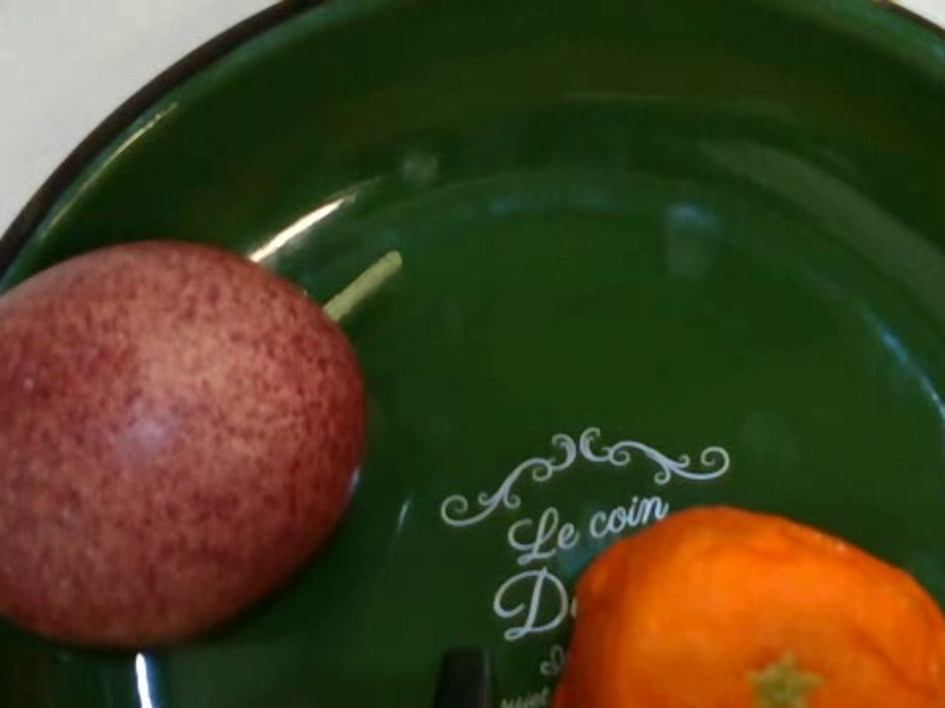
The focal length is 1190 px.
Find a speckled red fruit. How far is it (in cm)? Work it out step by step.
Position in the image: (133, 444)
Edge pixels: (34, 274), (248, 606)
Apparent size = √((248 - 34)² + (606 - 274)²) = 395 px
True size ≈ 5.8 cm
Depth = focal length · true size / apparent size = 1190 · 5.8 / 395 = 17.5 cm
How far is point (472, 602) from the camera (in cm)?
21.9
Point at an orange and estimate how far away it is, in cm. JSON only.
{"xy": [766, 683], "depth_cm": 16.9}
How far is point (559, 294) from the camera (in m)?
0.227
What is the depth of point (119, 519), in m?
0.164
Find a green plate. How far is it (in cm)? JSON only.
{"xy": [786, 255], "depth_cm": 22.7}
